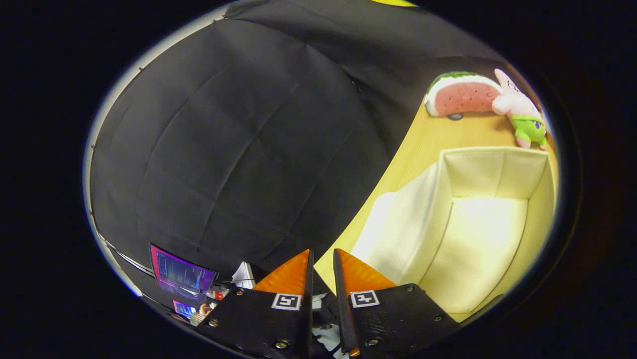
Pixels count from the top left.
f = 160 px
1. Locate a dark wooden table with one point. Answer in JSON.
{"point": null}
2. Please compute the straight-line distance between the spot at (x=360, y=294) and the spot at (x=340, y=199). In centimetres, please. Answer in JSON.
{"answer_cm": 76.2}
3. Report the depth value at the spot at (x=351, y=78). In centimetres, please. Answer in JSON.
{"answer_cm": 64.6}
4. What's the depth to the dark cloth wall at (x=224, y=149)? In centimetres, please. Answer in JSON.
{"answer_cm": 52.0}
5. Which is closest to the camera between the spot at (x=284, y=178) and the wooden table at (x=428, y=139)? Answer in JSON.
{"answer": "wooden table at (x=428, y=139)"}
